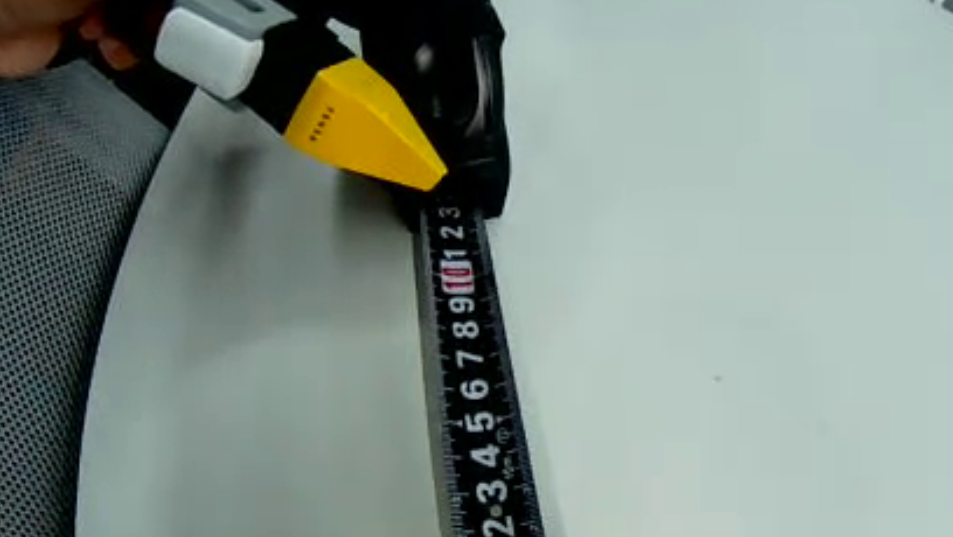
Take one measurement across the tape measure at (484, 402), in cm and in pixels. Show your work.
True span ≈ 2.3 cm
Opposite edges: (432, 412), (516, 396)
Span in pixels = √((516 − 432)² + (412 − 396)²) = 86 px
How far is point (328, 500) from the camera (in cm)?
13.6
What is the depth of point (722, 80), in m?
0.228
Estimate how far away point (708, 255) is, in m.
0.171
